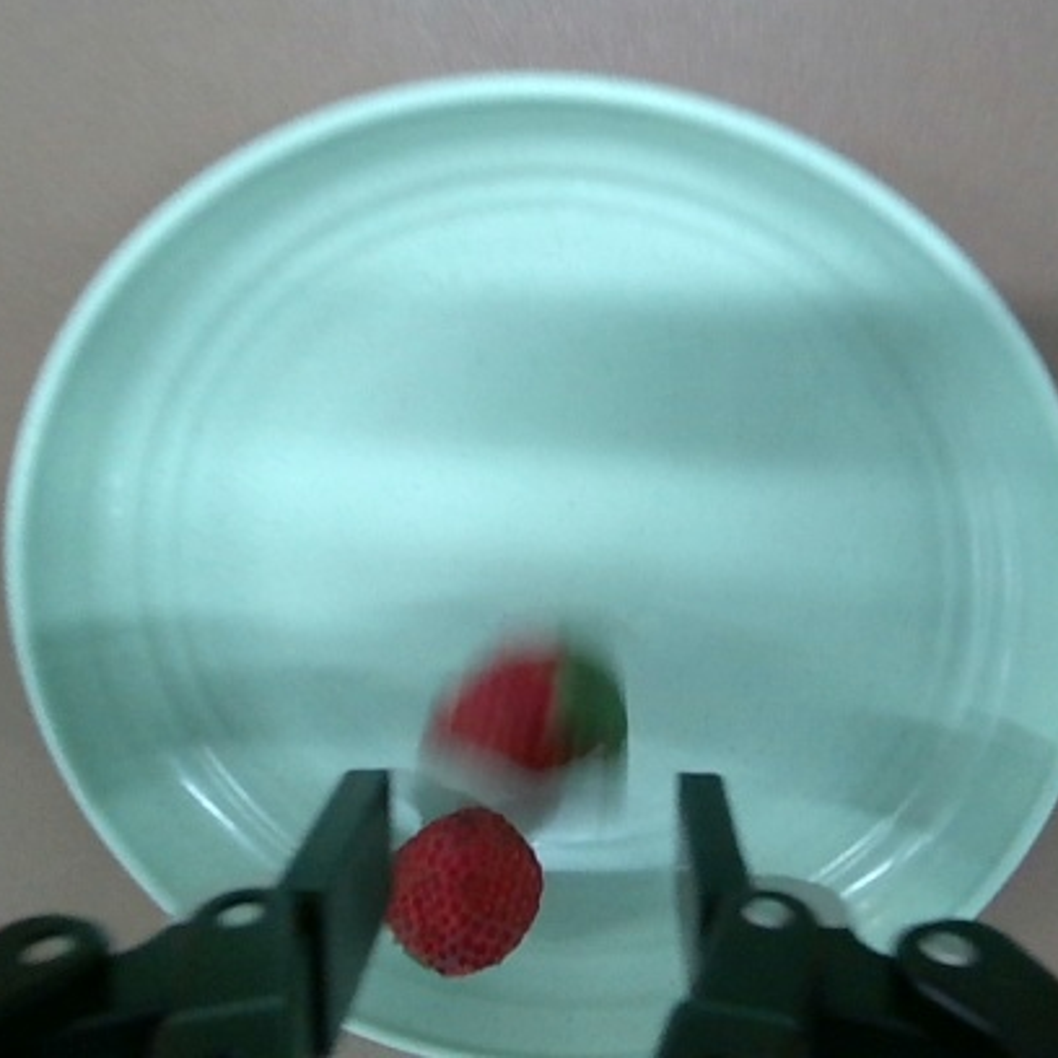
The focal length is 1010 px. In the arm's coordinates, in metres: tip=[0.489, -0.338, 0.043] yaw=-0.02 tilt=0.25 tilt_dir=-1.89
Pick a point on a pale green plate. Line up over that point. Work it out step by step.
Pale green plate: pixel (535, 333)
Spot straight below the gripper: (555, 703)
Offset right in the image ~ -0.003 m
Offset up in the image ~ 0.072 m
Image right, in the arm's axes = (cos(yaw), sin(yaw)) = (cos(-0.02), sin(-0.02)) = (1.000, -0.020)
Image up, in the arm's axes = (-sin(yaw), cos(yaw)) = (0.020, 1.000)
Move = offset right * image right + offset up * image up = -0.003 * (1.000, -0.020) + 0.072 * (0.020, 1.000) = (-0.002, 0.072) m
Goal = tip + move = (0.489, -0.338) + (-0.002, 0.072) = (0.487, -0.266) m
Distance to move = sqrt((-0.002)**2 + 0.072**2) = 0.072 m
Lined up before moving (within 0.02 m)? 0.072 >= 0.02, so no
